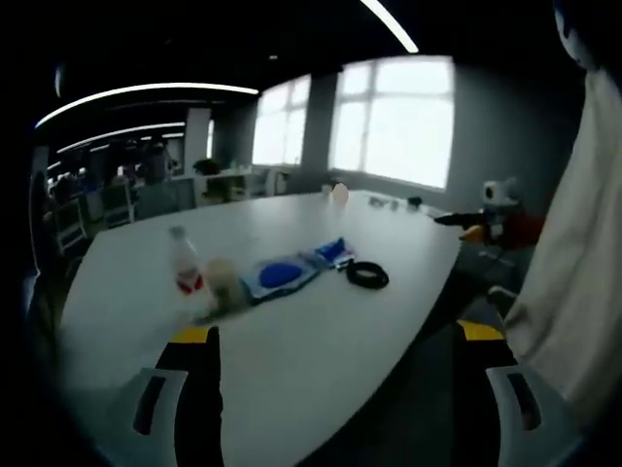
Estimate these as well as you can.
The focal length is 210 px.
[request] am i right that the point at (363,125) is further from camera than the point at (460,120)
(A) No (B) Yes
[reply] B
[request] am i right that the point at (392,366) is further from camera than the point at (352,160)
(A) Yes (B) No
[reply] B
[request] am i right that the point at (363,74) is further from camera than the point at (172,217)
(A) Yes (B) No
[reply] A
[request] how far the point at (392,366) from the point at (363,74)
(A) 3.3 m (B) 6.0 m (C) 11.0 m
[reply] A
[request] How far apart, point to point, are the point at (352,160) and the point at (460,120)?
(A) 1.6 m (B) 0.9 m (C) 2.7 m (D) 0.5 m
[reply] A
